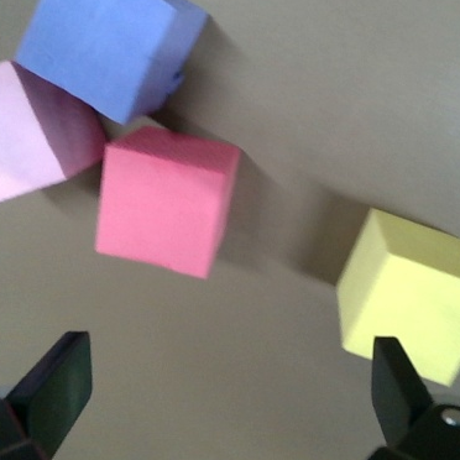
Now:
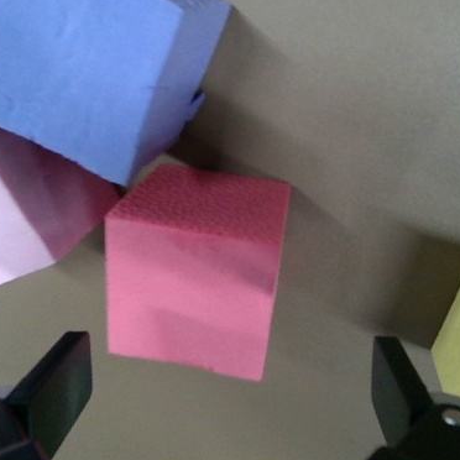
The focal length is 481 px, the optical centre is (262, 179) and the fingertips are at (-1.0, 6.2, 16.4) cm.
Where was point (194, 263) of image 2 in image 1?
[166, 183]
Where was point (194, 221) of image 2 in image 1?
[168, 155]
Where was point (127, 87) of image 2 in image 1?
[133, 56]
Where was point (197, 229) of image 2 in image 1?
[170, 159]
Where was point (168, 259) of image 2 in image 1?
[148, 179]
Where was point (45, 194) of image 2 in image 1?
[61, 133]
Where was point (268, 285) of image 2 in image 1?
[217, 203]
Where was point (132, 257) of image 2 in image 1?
[122, 177]
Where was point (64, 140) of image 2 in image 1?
[85, 89]
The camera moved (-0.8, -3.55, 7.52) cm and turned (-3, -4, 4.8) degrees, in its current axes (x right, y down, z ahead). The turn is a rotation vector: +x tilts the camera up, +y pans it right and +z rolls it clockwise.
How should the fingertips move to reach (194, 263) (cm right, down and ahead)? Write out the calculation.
In image 1: (166, 183)
Lens distortion: small
With the camera's turn undone = (166, 183) rotated by (3, 4, -4.8) degrees = (200, 164)
Shift in y = 164 - 263 = -99 px
Pixels from centre = 164 - 179 = -15 px
Depth = (focal length * move down - pixels from centre * move ahead) / shift = (481 * (-3.55) - (-15) * 7.52) / (-99) = (-1707.55 - (-112.8)) / (-99) = -1594.75 / (-99) = 16.1 cm
Right of the camera = (x - centre x) * depth / focal length = (194 - 262) * 16.1 / 481 = -2.3 cm
Down from the camera = (y - centre y) * depth / focal length = (263 - 179) * 16.1 / 481 = 2.8 cm
From the fingertips = (right, down, depth) - fingertips = (-2.3, 2.8, 16.1) - (-1.0, 6.2, 16.4) = (-1.3, -3.4, -0.3) cm
Between the fingers? no
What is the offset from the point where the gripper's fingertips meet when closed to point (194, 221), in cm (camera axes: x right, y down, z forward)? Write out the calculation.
In image 1: (168, 155)
Lens distortion: small
With the camera's turn undone = (168, 155) rotated by (3, 4, -4.8) degrees = (199, 137)
Shift in y = 137 - 221 = -84 px
Pixels from centre = 137 - 179 = -42 px
Depth = (focal length * move down - pixels from centre * move ahead) / shift = (481 * (-3.55) - (-42) * 7.52) / (-84) = (-1707.55 - (-315.84)) / (-84) = -1391.71 / (-84) = 16.6 cm
Right of the camera = (x - centre x) * depth / focal length = (194 - 262) * 16.6 / 481 = -2.3 cm
Down from the camera = (y - centre y) * depth / focal length = (221 - 179) * 16.6 / 481 = 1.4 cm
From the fingertips = (right, down, depth) - fingertips = (-2.3, 1.4, 16.6) - (-1.0, 6.2, 16.4) = (-1.3, -4.8, 0.2) cm
Between the fingers? no
